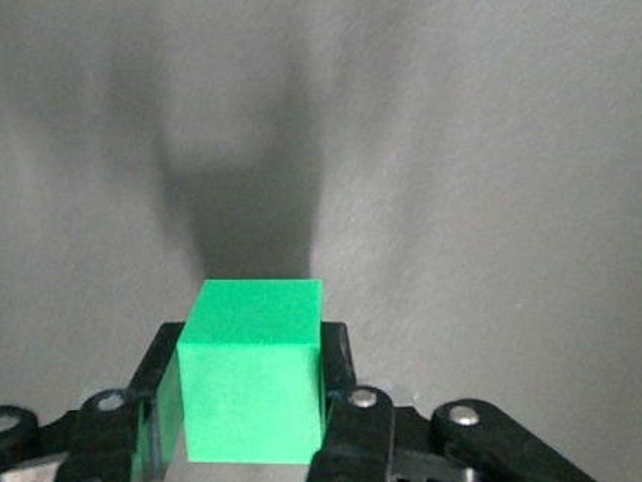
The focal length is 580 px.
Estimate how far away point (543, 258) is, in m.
0.20
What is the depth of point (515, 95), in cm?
18.3
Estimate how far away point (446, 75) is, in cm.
18.0
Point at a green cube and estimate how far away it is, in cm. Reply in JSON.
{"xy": [250, 371], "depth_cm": 14.0}
